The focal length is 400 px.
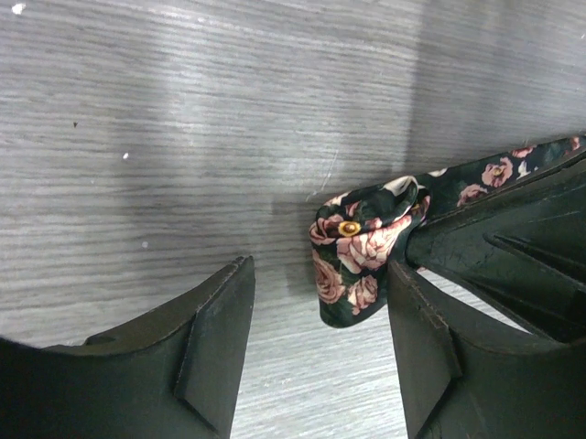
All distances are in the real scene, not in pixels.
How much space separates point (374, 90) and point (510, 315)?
9.9cm

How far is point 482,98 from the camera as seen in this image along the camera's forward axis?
177 mm

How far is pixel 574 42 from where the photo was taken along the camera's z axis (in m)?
0.190

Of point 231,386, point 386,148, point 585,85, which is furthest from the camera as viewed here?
point 585,85

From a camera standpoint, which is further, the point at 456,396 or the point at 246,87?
the point at 246,87

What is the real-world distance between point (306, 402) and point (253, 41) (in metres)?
0.153

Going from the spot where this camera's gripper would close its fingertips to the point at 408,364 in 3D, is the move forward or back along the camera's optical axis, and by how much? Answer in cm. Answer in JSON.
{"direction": "back", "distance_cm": 3.9}

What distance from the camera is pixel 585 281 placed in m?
0.115

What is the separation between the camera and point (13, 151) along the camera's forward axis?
119 mm

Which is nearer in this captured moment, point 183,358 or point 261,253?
point 183,358

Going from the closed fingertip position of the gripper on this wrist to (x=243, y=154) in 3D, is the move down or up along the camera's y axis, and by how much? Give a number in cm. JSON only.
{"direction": "up", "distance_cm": 4.2}

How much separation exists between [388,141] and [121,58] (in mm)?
101

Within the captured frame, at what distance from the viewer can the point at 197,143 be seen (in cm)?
13.7

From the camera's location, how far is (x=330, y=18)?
14.3cm

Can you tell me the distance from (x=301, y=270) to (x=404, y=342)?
0.191 ft

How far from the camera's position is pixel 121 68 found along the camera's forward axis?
12.4 cm

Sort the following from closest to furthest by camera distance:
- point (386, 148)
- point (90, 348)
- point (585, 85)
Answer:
point (90, 348) → point (386, 148) → point (585, 85)

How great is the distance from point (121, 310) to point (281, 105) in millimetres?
91

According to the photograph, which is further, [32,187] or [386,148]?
[386,148]

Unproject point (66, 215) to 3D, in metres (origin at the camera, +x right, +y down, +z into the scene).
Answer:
(-0.070, -0.001, 0.128)

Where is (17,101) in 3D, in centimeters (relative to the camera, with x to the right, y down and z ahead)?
(-7.7, -3.3, 11.7)

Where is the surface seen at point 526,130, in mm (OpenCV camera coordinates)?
(119, -46, 191)

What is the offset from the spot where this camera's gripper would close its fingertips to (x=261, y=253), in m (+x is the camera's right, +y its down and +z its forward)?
(-0.022, -0.005, 0.006)

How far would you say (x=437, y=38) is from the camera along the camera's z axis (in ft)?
0.528

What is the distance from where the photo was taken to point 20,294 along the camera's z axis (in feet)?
0.421

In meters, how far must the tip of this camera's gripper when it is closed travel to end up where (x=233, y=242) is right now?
0.033

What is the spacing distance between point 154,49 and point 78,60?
0.021m
